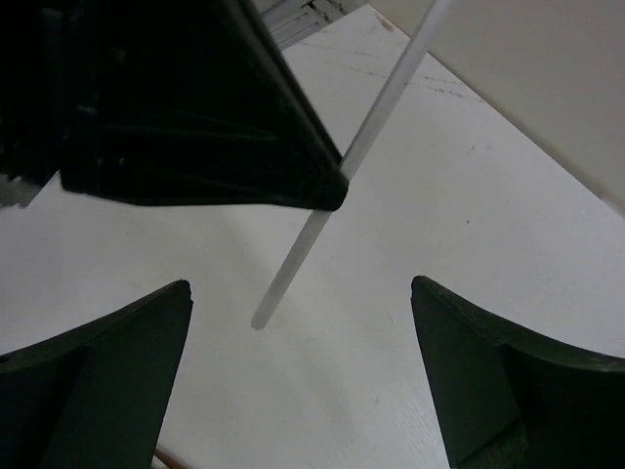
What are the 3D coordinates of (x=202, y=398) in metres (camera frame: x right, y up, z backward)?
(-0.112, -0.161, -0.384)

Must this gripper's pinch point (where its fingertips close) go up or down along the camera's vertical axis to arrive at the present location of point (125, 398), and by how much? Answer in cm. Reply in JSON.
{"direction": "down", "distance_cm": 2.2}

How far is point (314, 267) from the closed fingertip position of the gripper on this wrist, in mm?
278

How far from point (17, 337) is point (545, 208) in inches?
23.99

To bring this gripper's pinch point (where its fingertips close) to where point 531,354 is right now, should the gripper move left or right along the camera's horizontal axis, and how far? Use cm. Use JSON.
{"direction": "right", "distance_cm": 4.7}

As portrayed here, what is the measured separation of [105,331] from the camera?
94 millimetres

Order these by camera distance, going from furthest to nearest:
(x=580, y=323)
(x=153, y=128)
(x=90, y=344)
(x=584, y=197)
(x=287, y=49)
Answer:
1. (x=287, y=49)
2. (x=584, y=197)
3. (x=580, y=323)
4. (x=153, y=128)
5. (x=90, y=344)

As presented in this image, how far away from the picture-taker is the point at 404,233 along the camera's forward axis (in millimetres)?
431

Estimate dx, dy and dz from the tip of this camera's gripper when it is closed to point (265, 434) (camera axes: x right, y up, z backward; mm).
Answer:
(-42, -169, -217)

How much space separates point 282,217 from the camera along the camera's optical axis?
1.493 ft

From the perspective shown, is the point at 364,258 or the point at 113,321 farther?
the point at 364,258

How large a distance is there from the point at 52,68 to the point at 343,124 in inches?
17.20

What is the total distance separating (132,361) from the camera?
0.10m

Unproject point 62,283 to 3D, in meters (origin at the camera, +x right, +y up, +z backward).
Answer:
(-0.298, -0.055, -0.450)

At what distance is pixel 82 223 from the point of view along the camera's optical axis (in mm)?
481

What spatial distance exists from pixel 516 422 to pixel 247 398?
1.143 feet

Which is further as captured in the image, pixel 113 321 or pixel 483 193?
pixel 483 193

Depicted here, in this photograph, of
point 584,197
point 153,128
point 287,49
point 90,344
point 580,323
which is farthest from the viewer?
point 287,49

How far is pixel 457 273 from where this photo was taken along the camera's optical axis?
1.337ft

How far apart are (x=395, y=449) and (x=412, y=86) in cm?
43.1

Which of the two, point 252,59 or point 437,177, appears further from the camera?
point 437,177

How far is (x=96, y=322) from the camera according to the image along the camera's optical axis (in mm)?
100

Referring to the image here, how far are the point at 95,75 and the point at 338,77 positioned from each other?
1.597ft

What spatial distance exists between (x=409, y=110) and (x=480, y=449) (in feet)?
1.54

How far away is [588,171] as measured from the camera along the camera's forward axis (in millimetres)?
425

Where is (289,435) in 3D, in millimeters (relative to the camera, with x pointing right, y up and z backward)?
(-24, -187, -363)

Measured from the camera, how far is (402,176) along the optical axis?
460 mm
